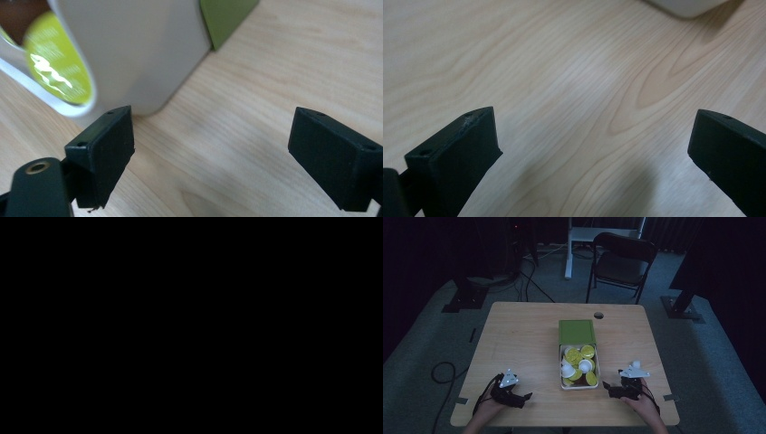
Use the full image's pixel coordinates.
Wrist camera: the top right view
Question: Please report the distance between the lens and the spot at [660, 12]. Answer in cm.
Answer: 18.1 centimeters.

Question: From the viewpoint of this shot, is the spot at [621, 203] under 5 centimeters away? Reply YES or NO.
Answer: NO

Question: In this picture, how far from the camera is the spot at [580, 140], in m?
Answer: Depth: 0.123 meters.

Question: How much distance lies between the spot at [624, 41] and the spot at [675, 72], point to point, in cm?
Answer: ~4.7 centimeters

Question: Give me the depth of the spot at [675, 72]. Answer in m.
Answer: Maybe 0.148 meters.

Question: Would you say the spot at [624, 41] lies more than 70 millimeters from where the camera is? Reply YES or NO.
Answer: YES

